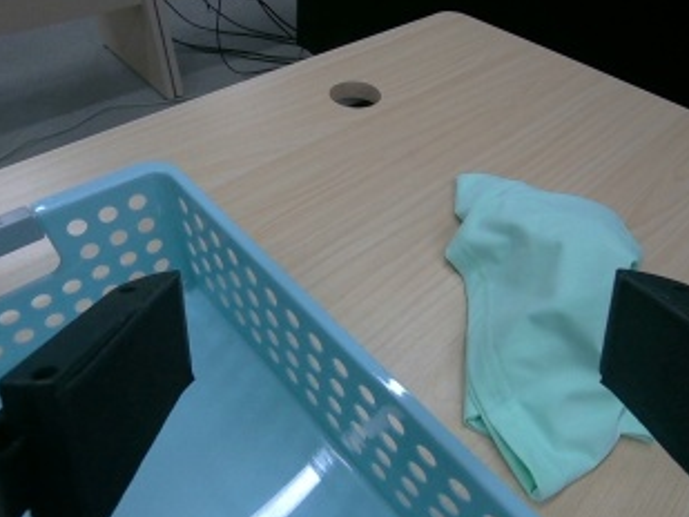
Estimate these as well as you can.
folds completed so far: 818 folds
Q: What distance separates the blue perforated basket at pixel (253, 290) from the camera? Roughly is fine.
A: roughly 226 mm
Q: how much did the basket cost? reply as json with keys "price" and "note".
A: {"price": null, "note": "can't tell the price from a photo"}
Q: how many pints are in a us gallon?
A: 8 pints
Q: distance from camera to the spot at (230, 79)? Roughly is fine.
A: roughly 1779 mm
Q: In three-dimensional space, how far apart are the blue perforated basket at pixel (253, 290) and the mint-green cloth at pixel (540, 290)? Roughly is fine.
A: roughly 145 mm
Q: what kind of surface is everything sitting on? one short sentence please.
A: it's a light wood-grain table or desk top with a round hole in it.
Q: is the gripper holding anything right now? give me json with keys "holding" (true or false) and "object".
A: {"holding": false, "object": null}
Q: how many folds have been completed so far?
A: 818 folds
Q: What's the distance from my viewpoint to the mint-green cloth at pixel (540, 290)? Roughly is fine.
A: roughly 247 mm
